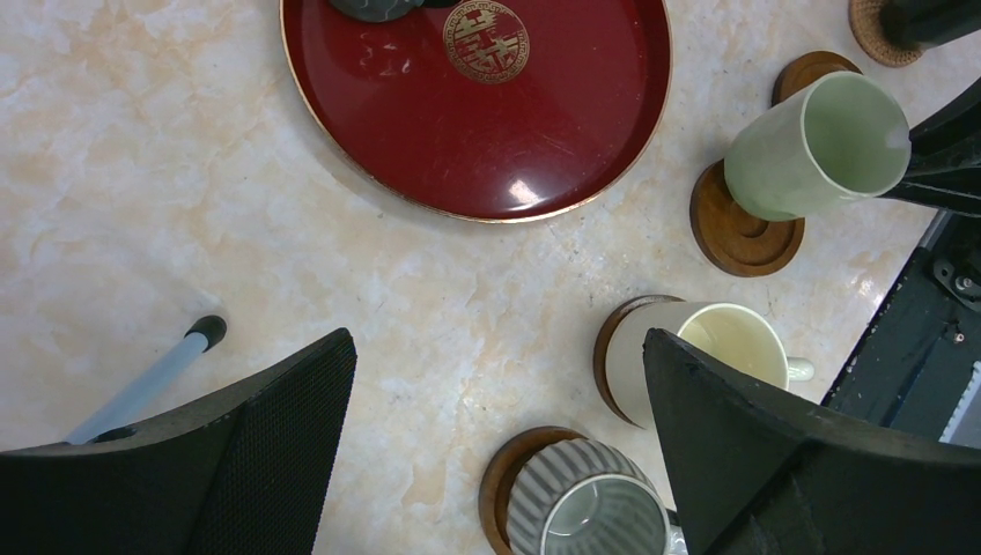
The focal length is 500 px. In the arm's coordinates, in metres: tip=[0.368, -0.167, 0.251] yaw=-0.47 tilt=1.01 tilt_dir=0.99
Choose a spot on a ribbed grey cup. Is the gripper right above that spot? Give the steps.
Ribbed grey cup: at (577, 465)
Going straight down, the gripper lands at: (442, 342)
Offset right in the image: about 0.082 m
Offset up in the image: about -0.077 m
Image right, in the arm's axes = (cos(yaw), sin(yaw)) = (cos(-0.47), sin(-0.47)) = (0.892, -0.453)
Image up, in the arm's axes = (-sin(yaw), cos(yaw)) = (0.453, 0.892)
Move = offset right * image right + offset up * image up = 0.082 * (0.892, -0.453) + (-0.077) * (0.453, 0.892) = (0.038, -0.106) m
Target = tip + move = (0.368, -0.167) + (0.038, -0.106) = (0.406, -0.273) m
Length of the move = sqrt(0.038^2 + (-0.106)^2) = 0.113 m
Lined up (within 0.02 m)? 0.113 >= 0.02, so no
